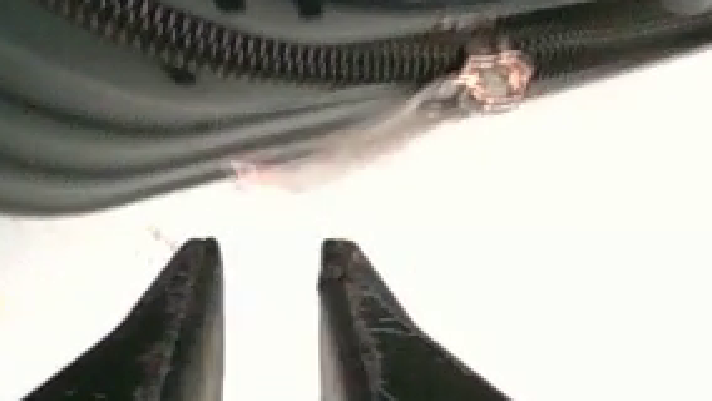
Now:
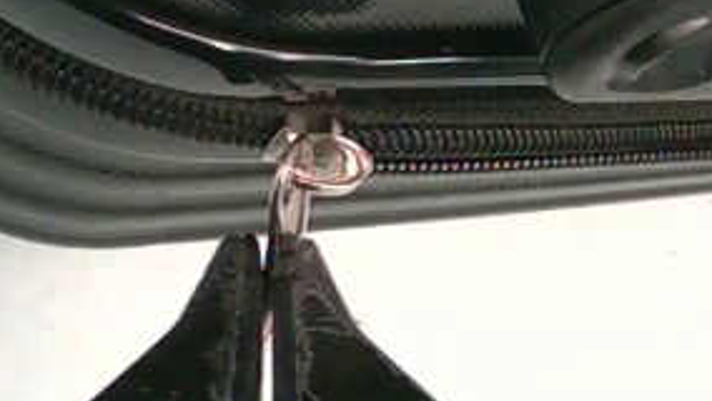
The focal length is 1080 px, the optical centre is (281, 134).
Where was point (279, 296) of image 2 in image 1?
on the gripper
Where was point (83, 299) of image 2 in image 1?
out of view
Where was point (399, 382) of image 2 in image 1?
on the gripper
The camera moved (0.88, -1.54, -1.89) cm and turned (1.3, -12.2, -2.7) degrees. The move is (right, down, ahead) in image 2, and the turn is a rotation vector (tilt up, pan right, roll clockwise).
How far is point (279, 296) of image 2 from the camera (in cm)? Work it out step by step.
Match in image 1: it moves with the camera, so can't triangulate
Depth ≈ 11.8 cm
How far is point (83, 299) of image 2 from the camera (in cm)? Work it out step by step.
Match in image 1: out of view, so can't triangulate
Depth ≈ 22.7 cm
